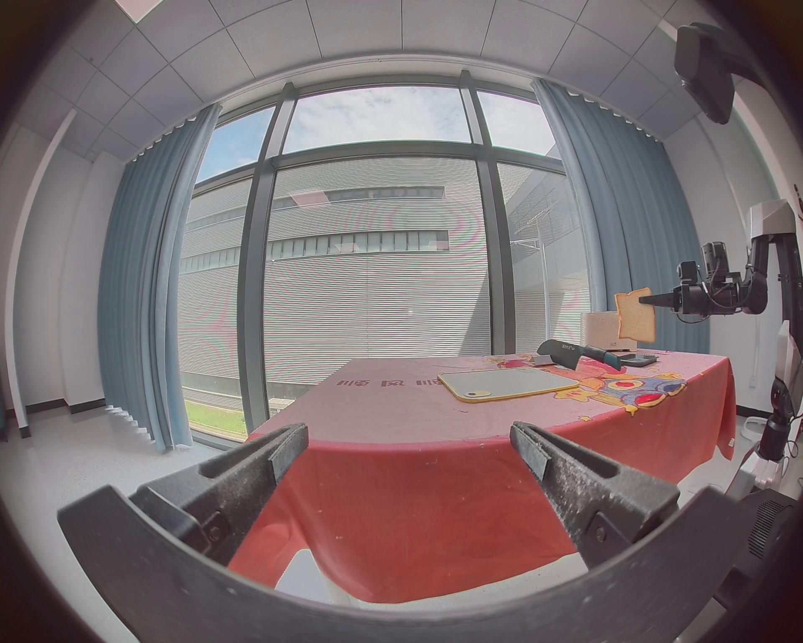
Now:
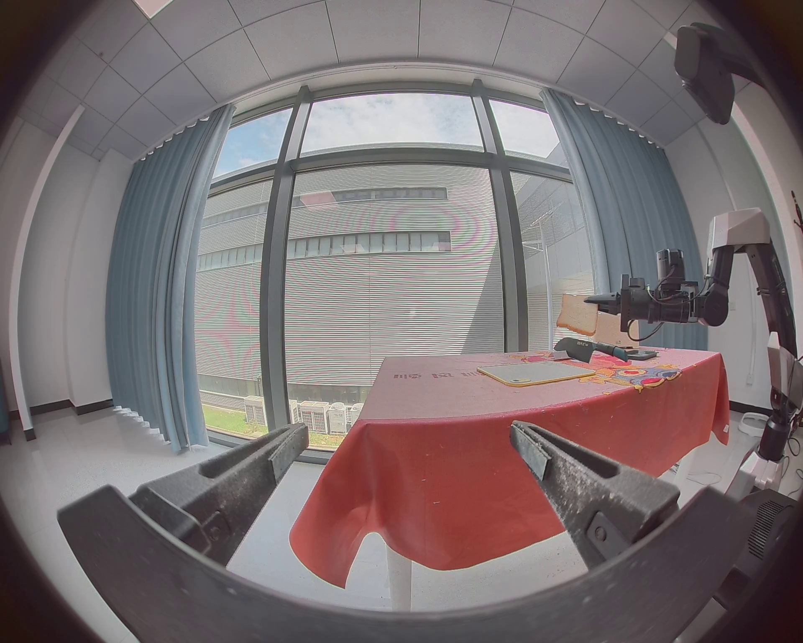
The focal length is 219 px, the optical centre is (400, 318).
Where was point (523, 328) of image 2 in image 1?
[510, 330]
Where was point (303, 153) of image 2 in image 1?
[285, 150]
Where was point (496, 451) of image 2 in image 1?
[412, 491]
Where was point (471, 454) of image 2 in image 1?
[377, 491]
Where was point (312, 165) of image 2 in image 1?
[293, 161]
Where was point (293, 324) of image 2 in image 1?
[272, 324]
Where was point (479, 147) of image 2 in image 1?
[467, 139]
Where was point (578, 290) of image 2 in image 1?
[575, 289]
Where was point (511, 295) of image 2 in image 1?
[498, 294]
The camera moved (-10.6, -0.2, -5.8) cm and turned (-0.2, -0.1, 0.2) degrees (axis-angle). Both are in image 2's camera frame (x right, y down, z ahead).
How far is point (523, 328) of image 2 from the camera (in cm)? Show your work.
In image 1: (510, 330)
Lens distortion: too large to triangulate
Estimated depth ≈ 107.5 cm
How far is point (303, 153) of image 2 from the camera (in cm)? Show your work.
In image 1: (285, 150)
Lens distortion: too large to triangulate
Estimated depth ≈ 122.4 cm
